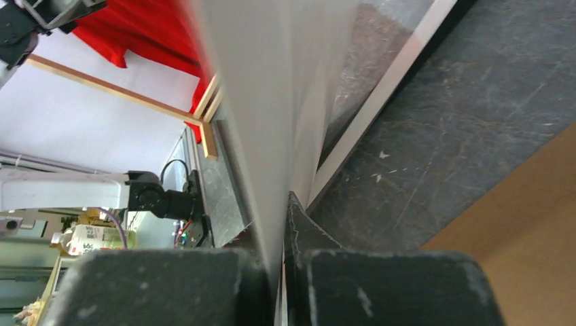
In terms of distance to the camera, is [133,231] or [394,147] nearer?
[394,147]

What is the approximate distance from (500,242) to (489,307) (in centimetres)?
22.8

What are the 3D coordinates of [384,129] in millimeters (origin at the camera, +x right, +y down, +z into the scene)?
(106, -38, 319)

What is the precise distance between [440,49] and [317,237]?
0.282 meters

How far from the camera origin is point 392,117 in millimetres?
314

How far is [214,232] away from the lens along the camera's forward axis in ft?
1.854

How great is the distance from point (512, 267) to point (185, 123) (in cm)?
83.7

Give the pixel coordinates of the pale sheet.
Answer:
[272, 102]

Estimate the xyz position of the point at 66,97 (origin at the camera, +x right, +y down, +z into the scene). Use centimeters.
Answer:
(-54.7, -16.6, 72.2)

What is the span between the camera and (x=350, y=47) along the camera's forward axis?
0.394 meters

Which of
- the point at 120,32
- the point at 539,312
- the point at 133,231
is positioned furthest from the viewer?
the point at 133,231

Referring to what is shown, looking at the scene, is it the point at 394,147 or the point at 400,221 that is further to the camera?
the point at 394,147

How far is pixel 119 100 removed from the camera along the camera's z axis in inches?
30.21

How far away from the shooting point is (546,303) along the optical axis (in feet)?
0.605

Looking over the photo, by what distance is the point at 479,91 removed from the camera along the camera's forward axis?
0.251 metres

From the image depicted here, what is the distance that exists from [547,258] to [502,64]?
15.3cm

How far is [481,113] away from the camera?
24.5 cm

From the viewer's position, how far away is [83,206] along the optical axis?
0.521 meters
